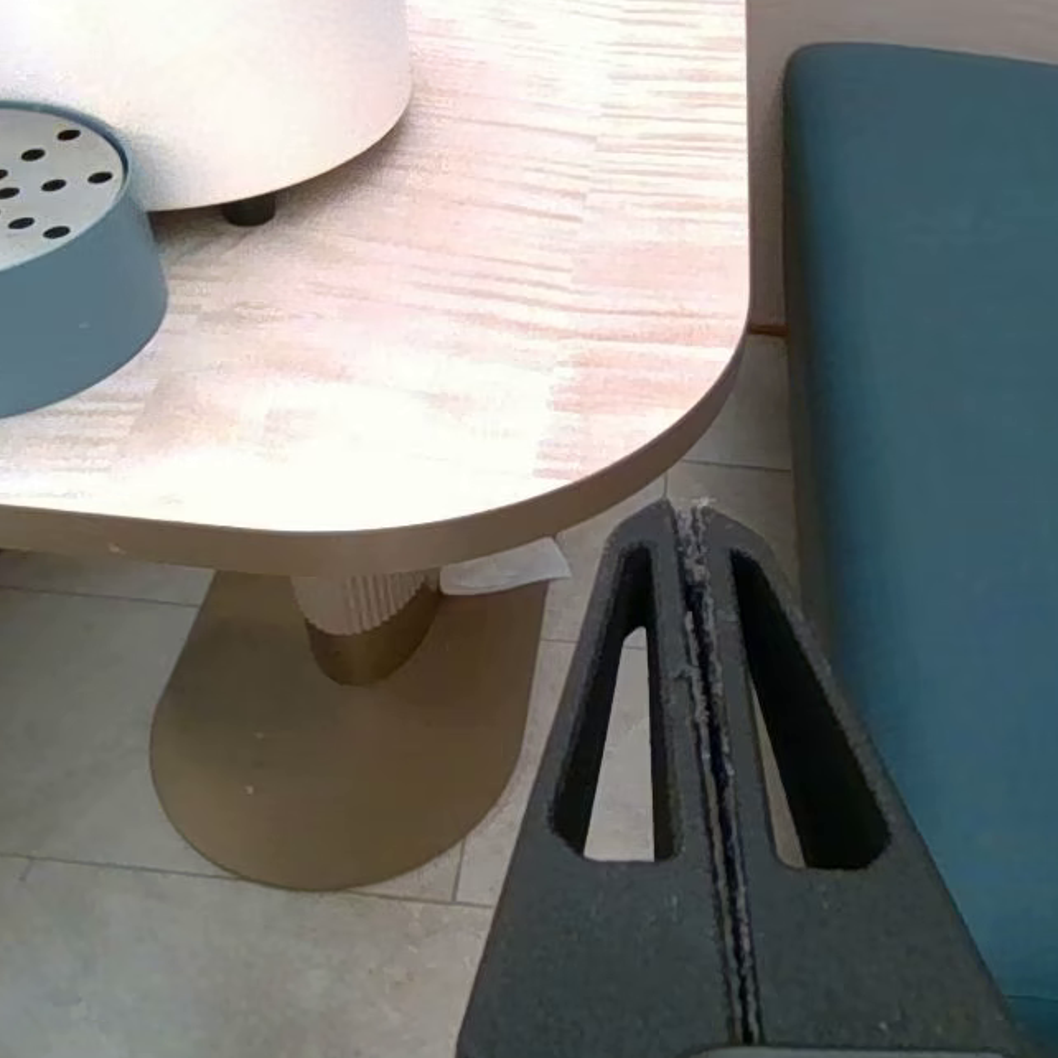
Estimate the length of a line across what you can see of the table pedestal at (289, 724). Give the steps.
Physical size: about 38.5 cm
Edge pixels: (154, 712), (519, 745)
Size in the image = sqrt((519 - 154)^2 + (745 - 712)^2) = 366 px
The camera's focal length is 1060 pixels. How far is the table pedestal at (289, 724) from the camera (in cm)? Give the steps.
Distance from the camera = focal length * physical size / size in the image = 1060 * 38.5 / 366 = 111.5 cm
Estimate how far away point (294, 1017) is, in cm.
91.8
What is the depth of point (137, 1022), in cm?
91.1
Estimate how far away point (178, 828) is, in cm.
102.4
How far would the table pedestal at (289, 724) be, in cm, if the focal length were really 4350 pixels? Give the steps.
Distance from the camera = focal length * physical size / size in the image = 4350 * 38.5 / 366 = 457.6 cm
